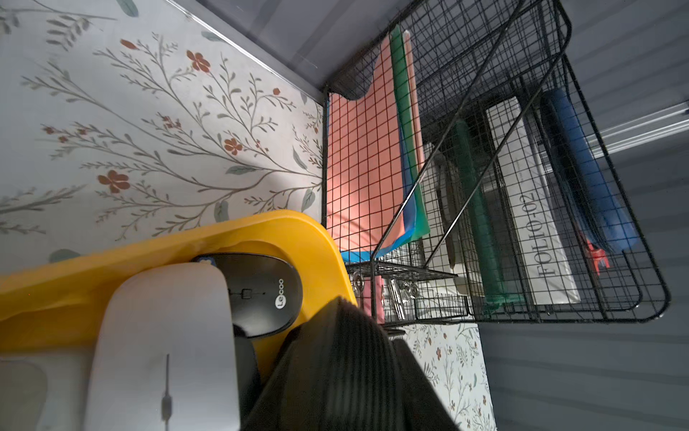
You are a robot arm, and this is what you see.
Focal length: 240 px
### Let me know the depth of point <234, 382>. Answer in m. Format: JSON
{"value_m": 0.123}

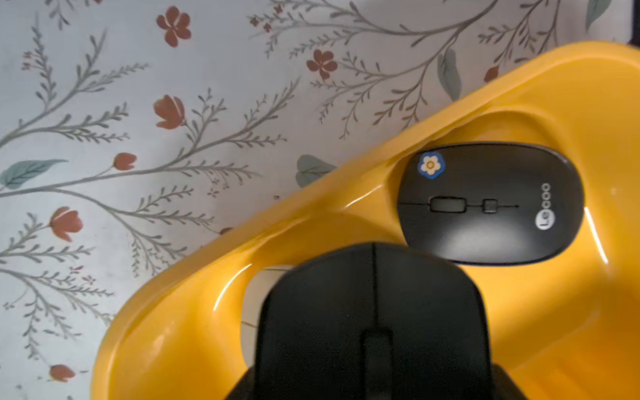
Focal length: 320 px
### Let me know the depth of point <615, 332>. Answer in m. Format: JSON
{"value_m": 0.153}

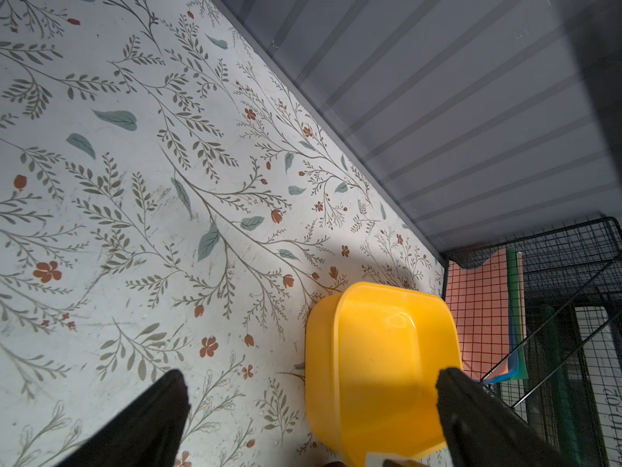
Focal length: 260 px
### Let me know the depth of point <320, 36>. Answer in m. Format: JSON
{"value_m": 0.369}

